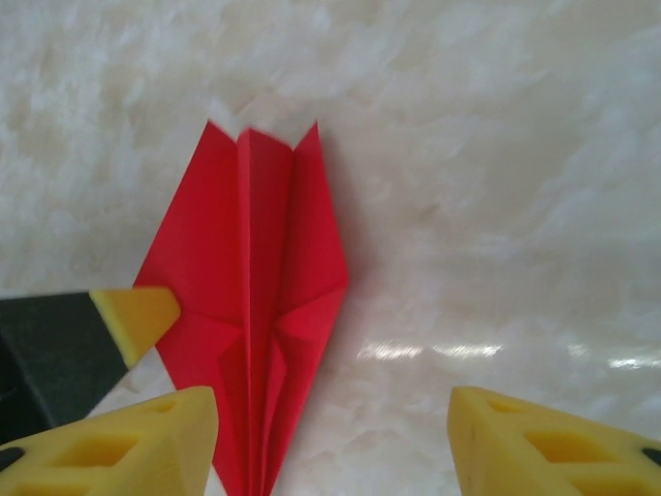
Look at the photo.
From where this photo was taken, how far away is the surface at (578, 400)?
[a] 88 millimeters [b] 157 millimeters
[b]

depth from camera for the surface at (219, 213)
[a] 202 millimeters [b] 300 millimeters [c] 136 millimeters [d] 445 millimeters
[a]

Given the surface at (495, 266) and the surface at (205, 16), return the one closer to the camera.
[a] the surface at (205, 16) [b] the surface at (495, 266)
[b]

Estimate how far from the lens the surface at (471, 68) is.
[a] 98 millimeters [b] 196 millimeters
[b]

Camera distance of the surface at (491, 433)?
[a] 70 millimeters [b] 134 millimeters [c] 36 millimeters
[a]

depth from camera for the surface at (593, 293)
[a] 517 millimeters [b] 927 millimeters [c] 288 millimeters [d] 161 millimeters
[d]

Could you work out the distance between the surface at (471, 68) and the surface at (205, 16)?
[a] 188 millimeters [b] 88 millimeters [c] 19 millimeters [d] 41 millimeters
[a]

